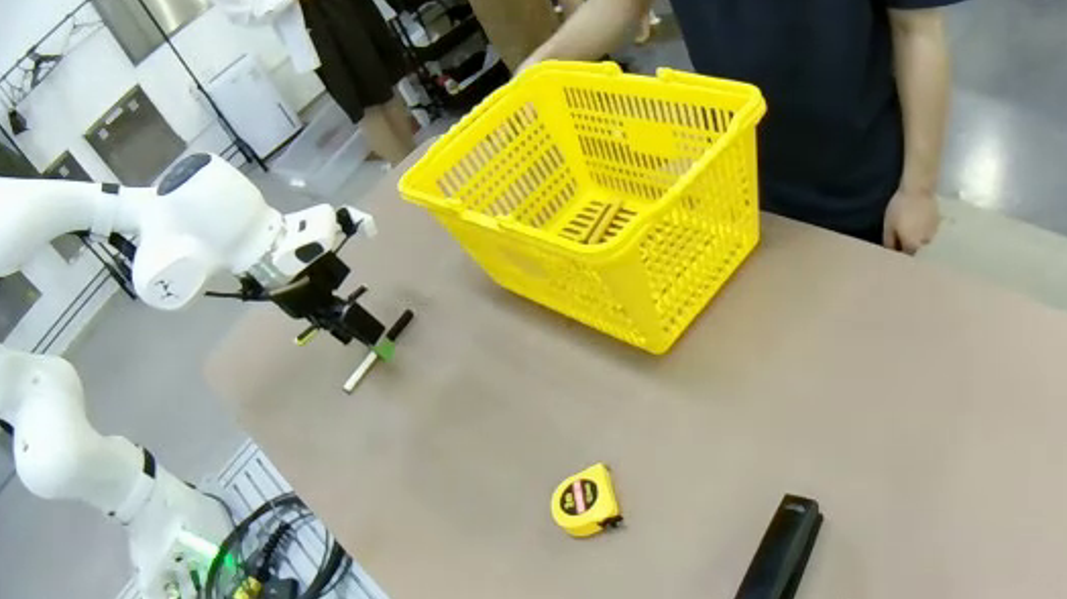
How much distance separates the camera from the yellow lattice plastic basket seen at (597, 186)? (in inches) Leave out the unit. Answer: 37.2
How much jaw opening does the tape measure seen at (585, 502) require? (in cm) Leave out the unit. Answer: 5.9
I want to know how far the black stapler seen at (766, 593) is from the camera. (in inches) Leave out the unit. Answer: 21.3
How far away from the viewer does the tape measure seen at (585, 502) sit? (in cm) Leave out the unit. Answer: 66.1
